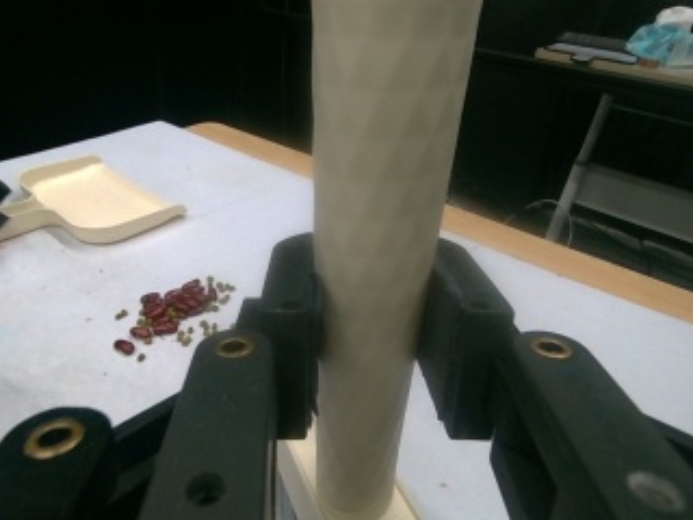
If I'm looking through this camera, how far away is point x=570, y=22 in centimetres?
162
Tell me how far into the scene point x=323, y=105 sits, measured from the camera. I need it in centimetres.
7
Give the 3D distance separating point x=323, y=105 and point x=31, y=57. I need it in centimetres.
140
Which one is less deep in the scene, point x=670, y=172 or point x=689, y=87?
point x=689, y=87
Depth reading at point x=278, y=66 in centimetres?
174
